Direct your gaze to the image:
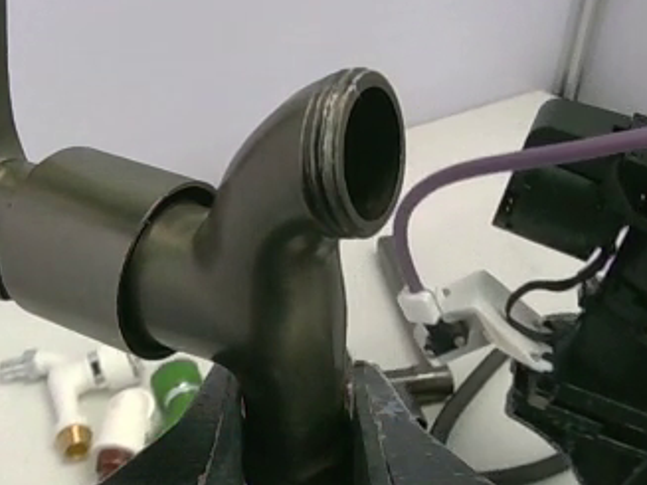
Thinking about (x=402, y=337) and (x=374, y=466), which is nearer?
(x=374, y=466)

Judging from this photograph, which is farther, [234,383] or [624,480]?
[624,480]

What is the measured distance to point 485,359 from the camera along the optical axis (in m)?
0.622

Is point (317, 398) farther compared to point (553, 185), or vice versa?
point (553, 185)

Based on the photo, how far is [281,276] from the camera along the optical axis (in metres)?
0.100

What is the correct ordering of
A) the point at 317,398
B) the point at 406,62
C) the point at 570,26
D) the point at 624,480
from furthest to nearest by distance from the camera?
the point at 570,26 → the point at 406,62 → the point at 624,480 → the point at 317,398

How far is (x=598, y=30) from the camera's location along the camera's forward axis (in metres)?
1.011

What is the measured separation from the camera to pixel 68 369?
1.908 ft

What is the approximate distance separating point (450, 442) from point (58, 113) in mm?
443

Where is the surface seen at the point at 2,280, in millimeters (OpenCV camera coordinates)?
(-52, 6, 125)

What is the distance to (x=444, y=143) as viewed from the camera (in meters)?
0.928

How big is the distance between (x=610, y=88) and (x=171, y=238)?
1.014 meters

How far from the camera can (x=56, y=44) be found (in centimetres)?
66.9

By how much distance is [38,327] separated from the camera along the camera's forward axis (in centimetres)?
65.0

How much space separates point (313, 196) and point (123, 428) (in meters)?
0.464

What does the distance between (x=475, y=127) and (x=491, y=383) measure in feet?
1.424

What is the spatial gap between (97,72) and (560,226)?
0.476 meters

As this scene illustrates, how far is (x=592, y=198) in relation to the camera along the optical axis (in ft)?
1.206

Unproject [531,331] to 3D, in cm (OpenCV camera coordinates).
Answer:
(11.2, 4.8, 41.9)

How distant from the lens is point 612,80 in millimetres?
1015

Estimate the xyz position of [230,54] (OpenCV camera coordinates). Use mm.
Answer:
(-91, -182, 767)

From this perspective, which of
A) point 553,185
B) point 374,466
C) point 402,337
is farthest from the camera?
point 402,337

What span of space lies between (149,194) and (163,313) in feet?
0.058
